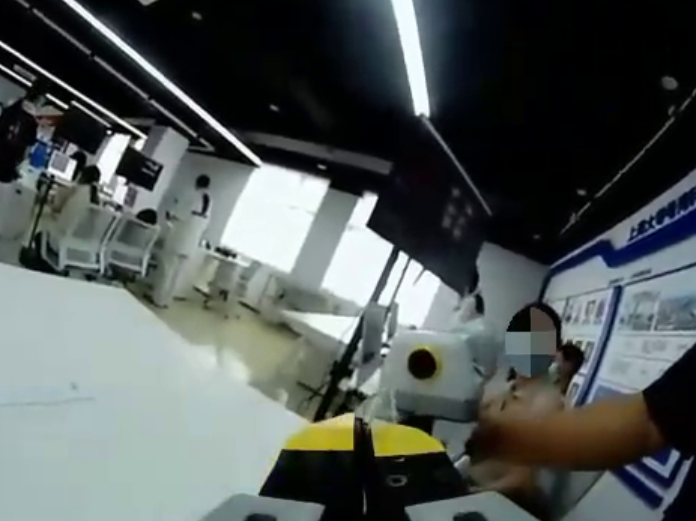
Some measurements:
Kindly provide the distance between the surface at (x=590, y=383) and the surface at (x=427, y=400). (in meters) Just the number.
2.37
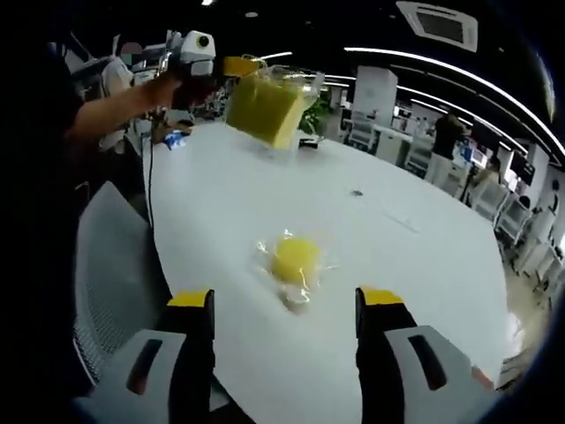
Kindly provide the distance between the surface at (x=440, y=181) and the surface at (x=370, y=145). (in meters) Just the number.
1.37
